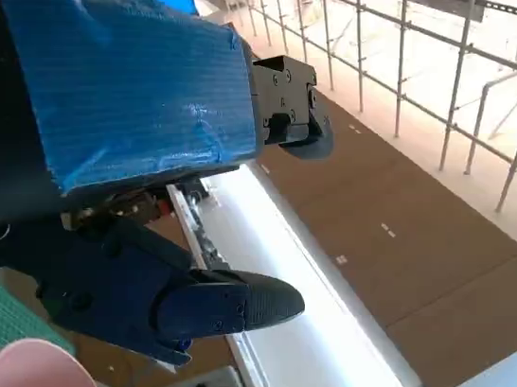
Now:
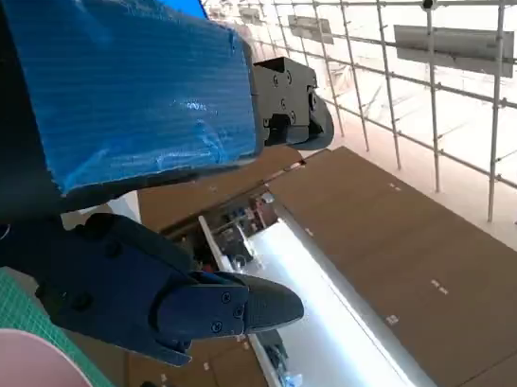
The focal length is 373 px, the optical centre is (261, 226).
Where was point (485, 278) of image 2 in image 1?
[430, 224]
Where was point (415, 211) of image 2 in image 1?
[372, 155]
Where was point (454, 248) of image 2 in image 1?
[405, 193]
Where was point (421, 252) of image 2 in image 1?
[375, 196]
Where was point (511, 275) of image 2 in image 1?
[454, 222]
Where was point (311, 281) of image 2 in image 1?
[265, 220]
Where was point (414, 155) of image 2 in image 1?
[377, 98]
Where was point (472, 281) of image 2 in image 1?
[418, 226]
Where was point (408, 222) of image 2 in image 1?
[365, 166]
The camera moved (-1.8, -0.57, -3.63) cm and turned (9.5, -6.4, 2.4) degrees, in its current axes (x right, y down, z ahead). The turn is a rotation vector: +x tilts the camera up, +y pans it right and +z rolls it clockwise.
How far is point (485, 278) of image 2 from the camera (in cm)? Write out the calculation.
In image 1: (430, 224)
Lens distortion: small
With the camera's turn undone = (430, 224) rotated by (-9.5, 6.4, -2.4) degrees = (487, 280)
Parallax in x = 487 - 485 = 2 px, too small to triangulate
Estimated depth ≈ 182.6 cm
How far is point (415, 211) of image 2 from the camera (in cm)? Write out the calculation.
In image 1: (372, 155)
Lens distortion: small
With the camera's turn undone = (372, 155) rotated by (-9.5, 6.4, -2.4) degrees = (415, 211)
Parallax in x = 415 - 415 = 0 px, too small to triangulate
Estimated depth ≈ 236.2 cm
